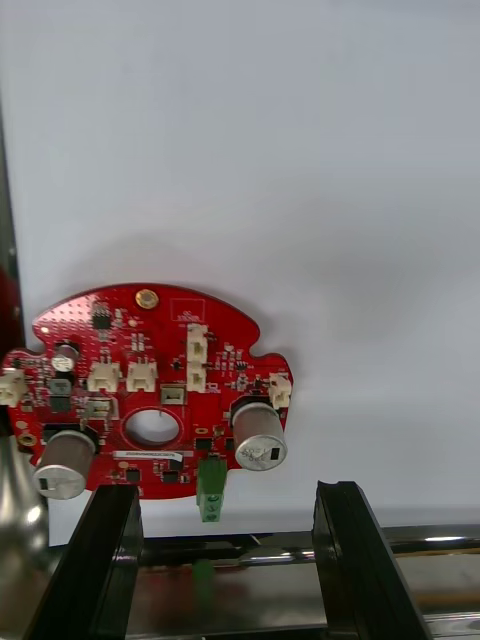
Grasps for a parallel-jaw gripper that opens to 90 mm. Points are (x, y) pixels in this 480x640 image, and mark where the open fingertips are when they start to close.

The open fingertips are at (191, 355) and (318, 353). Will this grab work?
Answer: No

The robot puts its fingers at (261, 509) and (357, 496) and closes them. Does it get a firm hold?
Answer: No

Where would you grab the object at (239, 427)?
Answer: [[198, 429], [311, 420]]

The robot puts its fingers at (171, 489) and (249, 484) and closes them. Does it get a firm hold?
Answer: Yes

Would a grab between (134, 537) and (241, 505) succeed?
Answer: No

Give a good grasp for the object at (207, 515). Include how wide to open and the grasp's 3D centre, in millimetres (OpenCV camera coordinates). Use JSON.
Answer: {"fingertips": [[166, 483], [251, 483]], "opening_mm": 31, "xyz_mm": [-8, 64, 144]}

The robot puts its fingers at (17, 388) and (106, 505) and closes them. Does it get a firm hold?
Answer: Yes

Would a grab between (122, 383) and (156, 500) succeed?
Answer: No

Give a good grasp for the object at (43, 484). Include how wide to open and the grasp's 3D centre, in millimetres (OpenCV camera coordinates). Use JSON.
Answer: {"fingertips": [[10, 438], [127, 465]], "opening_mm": 38, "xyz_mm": [-53, 47, 129]}

